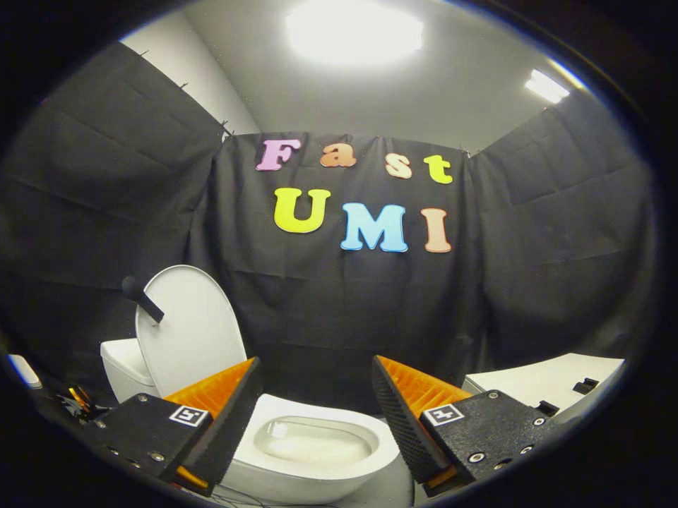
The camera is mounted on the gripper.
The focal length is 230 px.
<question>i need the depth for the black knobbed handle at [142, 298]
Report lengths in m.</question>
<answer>roughly 0.261 m</answer>
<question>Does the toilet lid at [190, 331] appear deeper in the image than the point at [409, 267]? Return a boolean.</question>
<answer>false</answer>
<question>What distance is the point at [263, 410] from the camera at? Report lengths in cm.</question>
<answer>roughly 46.5 cm</answer>
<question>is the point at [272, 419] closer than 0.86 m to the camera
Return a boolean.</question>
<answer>true</answer>
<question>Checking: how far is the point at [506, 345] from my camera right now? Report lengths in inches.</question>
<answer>roughly 32.9 in</answer>
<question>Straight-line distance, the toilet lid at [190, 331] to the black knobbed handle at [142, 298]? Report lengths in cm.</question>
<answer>roughly 16.0 cm</answer>
